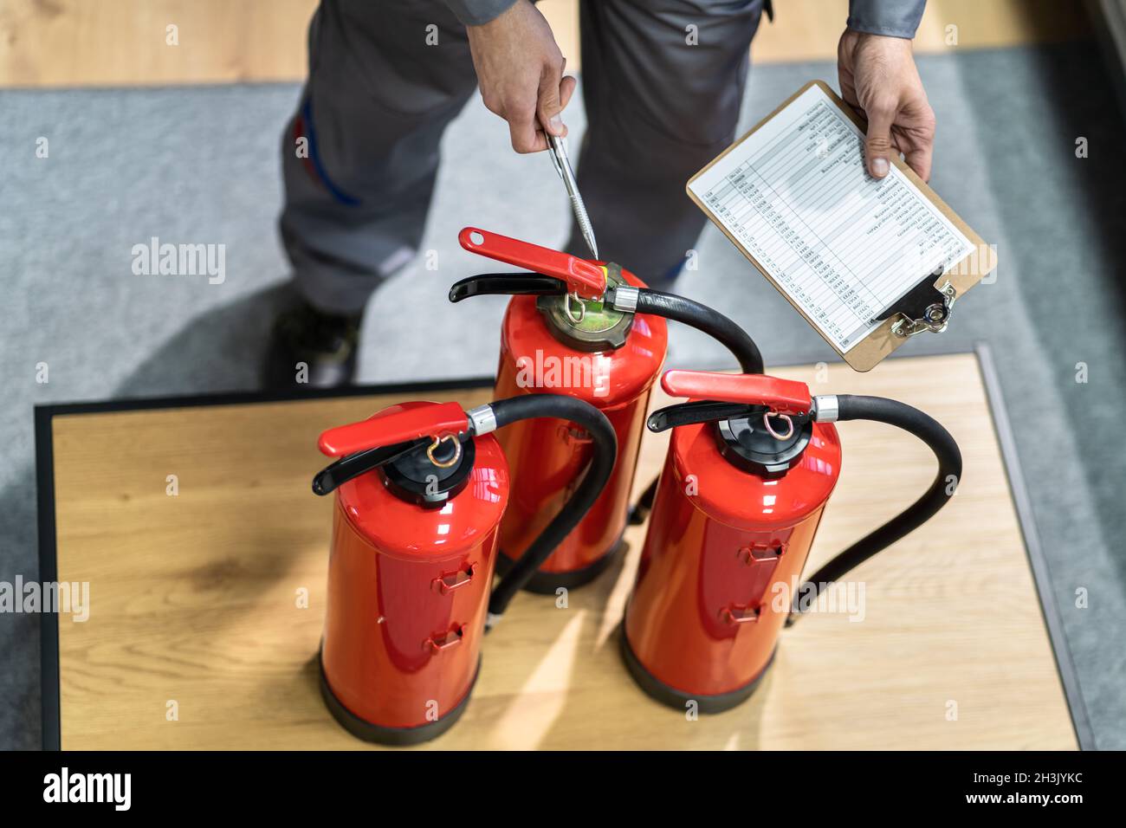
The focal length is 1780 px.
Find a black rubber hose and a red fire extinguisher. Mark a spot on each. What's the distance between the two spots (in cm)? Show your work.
Black rubber hose: pixel (577, 498), depth ≈ 175.7 cm
Red fire extinguisher: pixel (588, 366), depth ≈ 171.7 cm
Gap in the image plane ≈ 13.0 cm
Depth gap = 175.7 - 171.7 = 4.0 cm
Total distance = sqrt(gap in the image plane^2 + depth gap^2) = sqrt(13.0^2 + 4.0^2) = 13.6 cm
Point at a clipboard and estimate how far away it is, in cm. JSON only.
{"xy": [821, 255], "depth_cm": 182.8}
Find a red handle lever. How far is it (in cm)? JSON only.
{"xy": [740, 390], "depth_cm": 163.4}
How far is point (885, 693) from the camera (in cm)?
197.1
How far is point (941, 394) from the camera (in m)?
2.179
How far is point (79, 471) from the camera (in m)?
2.024
